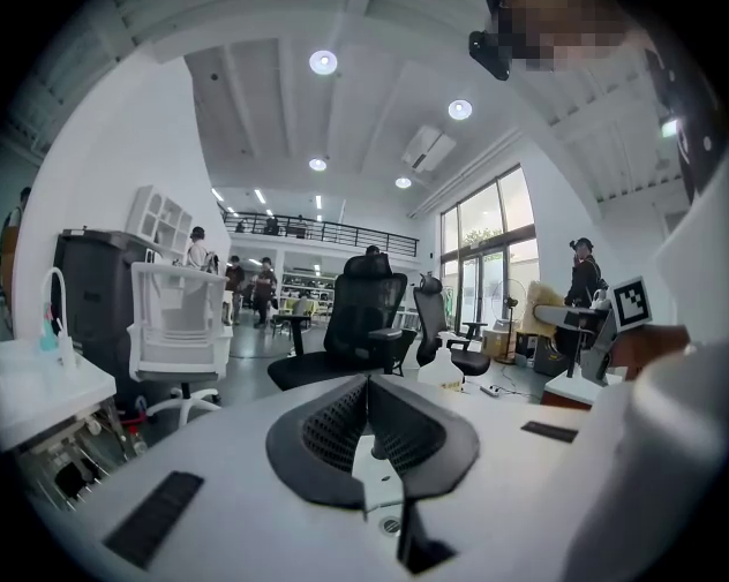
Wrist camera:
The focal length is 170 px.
A string stretched from the surface at (247, 241) to the surface at (249, 171) would measure two hundred thirty-eight centimetres.
Of the surface at (367, 368) and the surface at (247, 241), the camera is closer to the surface at (367, 368).
The depth of the surface at (406, 142) is three hundred seventy-nine centimetres.
